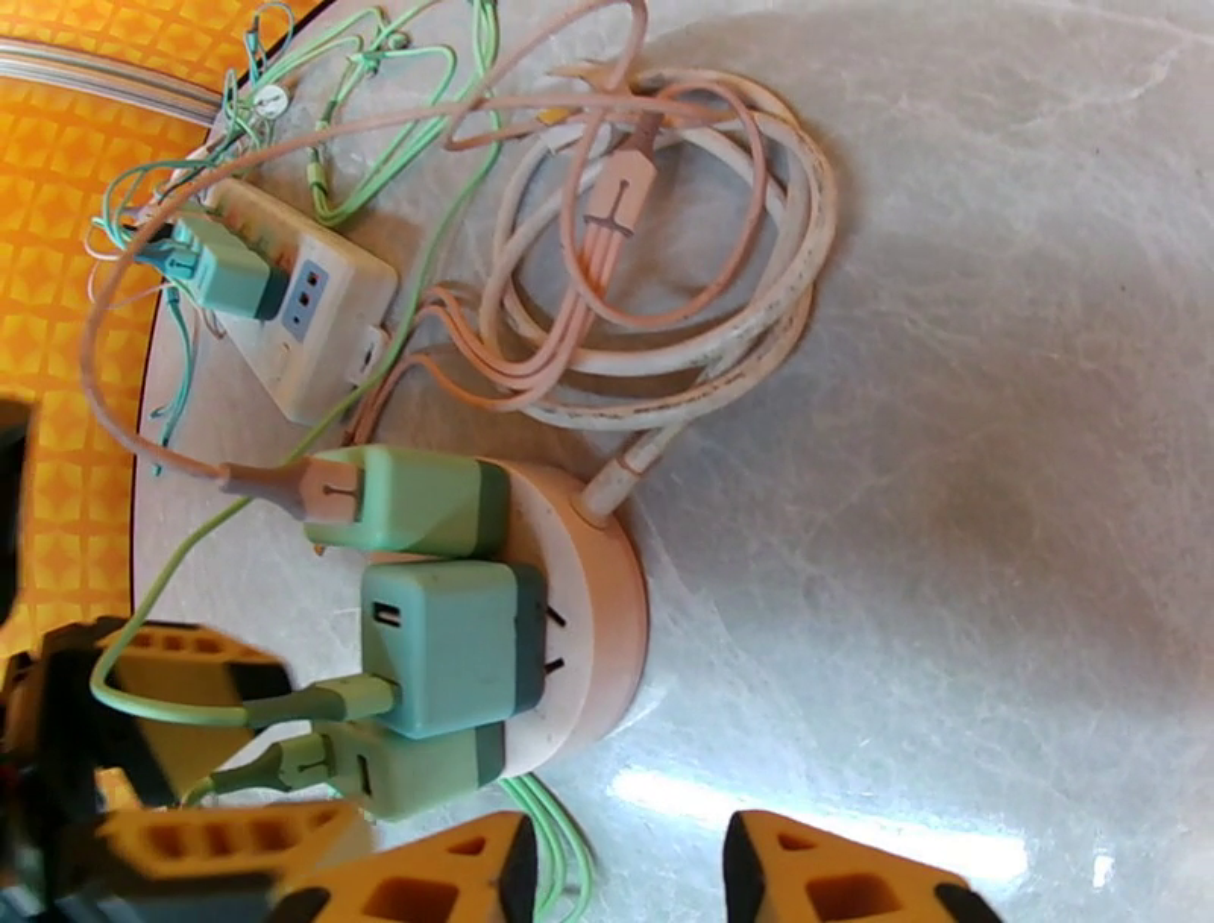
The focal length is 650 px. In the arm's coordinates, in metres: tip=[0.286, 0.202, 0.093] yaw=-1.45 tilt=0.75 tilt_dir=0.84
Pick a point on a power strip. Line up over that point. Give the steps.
Power strip: pixel (310, 354)
Going straight down, the gripper lands at: (802, 694)
Gap right in the image: about -0.196 m
Gap up in the image: about 0.119 m
Image right, in the arm's axes = (cos(yaw), sin(yaw)) = (cos(-1.45), sin(-1.45)) = (0.121, -0.993)
Image up, in the arm's axes = (-sin(yaw), cos(yaw)) = (0.993, 0.121)
Move = gap right * image right + gap up * image up = -0.196 * (0.121, -0.993) + 0.119 * (0.993, 0.121) = (0.094, 0.209) m
Goal = tip + move = (0.286, 0.202) + (0.094, 0.209) = (0.380, 0.411) m
Length of the move = sqrt(0.094^2 + 0.209^2) = 0.229 m
Already lined up (within 0.02 m)? 0.229 >= 0.02, so no
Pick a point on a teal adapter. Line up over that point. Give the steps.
Teal adapter: pixel (452, 629)
Going straight down, the gripper lands at: (802, 694)
Gap right in the image: about -0.064 m
Gap up in the image: about 0.021 m
Image right, in the arm's axes = (cos(yaw), sin(yaw)) = (cos(-1.45), sin(-1.45)) = (0.121, -0.993)
Image up, in the arm's axes = (-sin(yaw), cos(yaw)) = (0.993, 0.121)
Move = gap right * image right + gap up * image up = -0.064 * (0.121, -0.993) + 0.021 * (0.993, 0.121) = (0.013, 0.066) m
Goal = tip + move = (0.286, 0.202) + (0.013, 0.066) = (0.299, 0.268) m
Length of the move = sqrt(0.013^2 + 0.066^2) = 0.067 m
Already lined up (within 0.02 m)? 0.067 >= 0.02, so no
